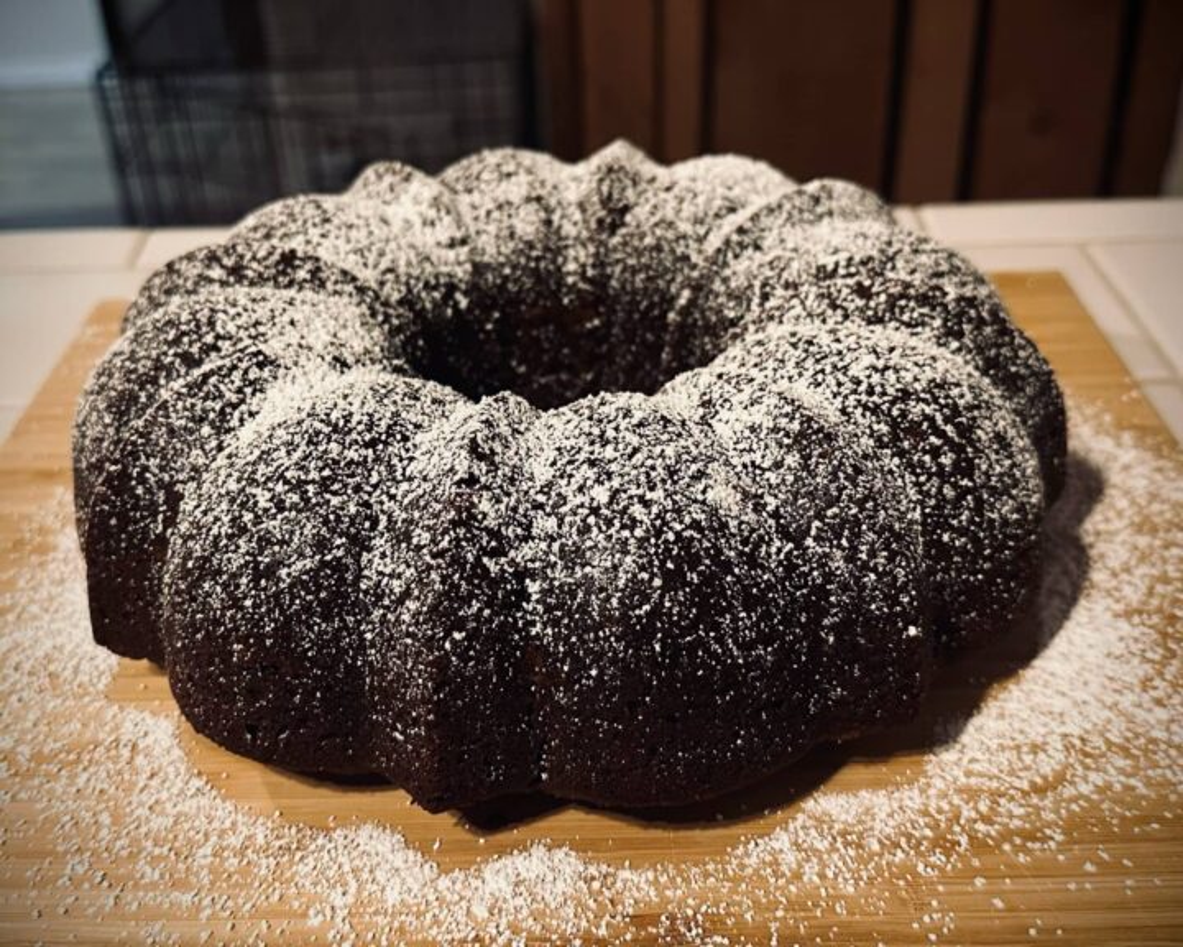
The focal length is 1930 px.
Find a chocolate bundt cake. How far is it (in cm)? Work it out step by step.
Location: (559, 472)
Edges: (82, 505), (1060, 448)
Size in the image = sqrt((1060 - 82)**2 + (505 - 448)**2) = 980 px
Actual size ~ 25.0 cm
Distance from the camera = focal length * actual size / size in the image = 1930 * 25.0 / 980 = 49.2 cm
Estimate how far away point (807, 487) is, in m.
0.480
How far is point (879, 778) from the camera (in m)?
0.496
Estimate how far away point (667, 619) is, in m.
0.463
